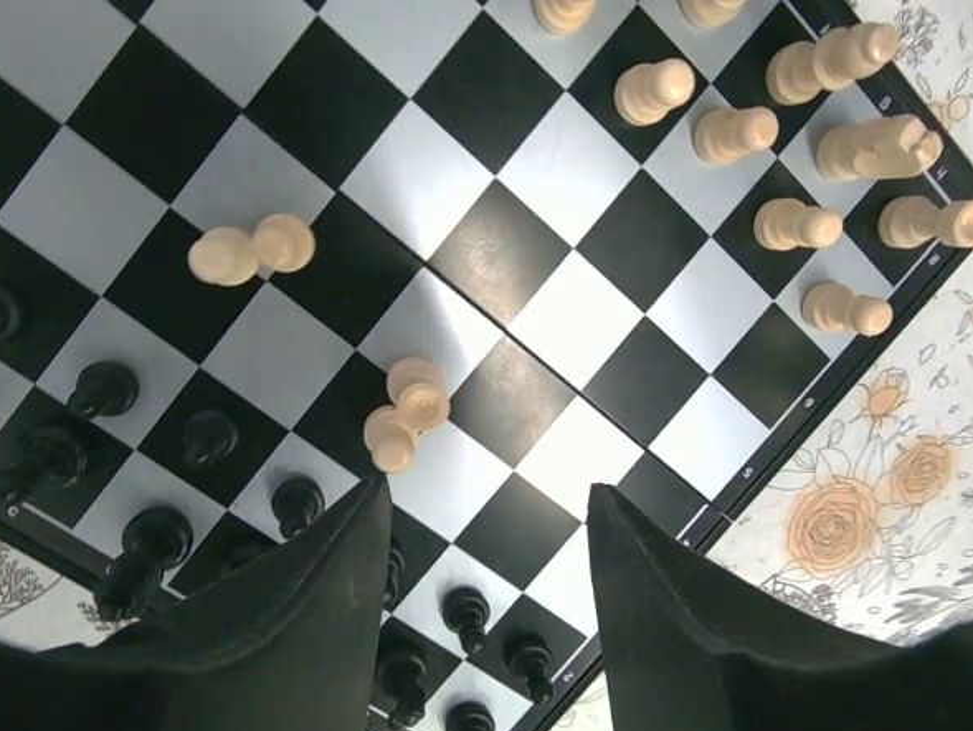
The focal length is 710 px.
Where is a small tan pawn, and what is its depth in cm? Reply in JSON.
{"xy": [656, 83], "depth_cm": 18.5}
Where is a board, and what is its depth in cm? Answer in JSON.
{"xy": [78, 131], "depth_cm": 18.4}
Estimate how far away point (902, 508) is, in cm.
28.2
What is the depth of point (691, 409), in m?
0.238
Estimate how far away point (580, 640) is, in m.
0.253
